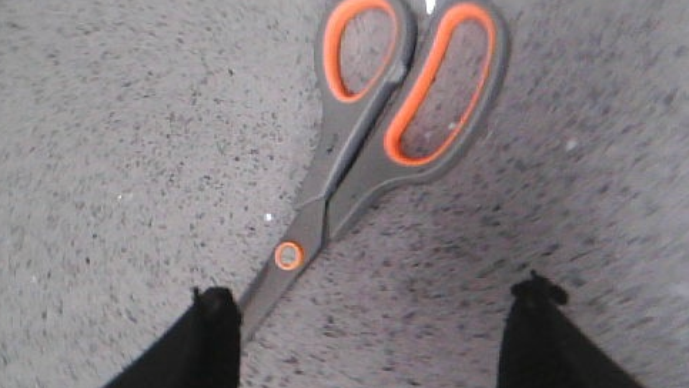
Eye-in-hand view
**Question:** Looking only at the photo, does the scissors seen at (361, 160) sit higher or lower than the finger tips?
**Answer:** The scissors seen at (361, 160) is higher in the photo.

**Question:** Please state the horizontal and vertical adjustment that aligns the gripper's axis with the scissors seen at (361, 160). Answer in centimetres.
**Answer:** It's 0.2 cm to the left and 2.7 cm down in the gripper's frame.

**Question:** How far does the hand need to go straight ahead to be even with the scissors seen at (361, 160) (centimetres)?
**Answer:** 14.5 cm more.

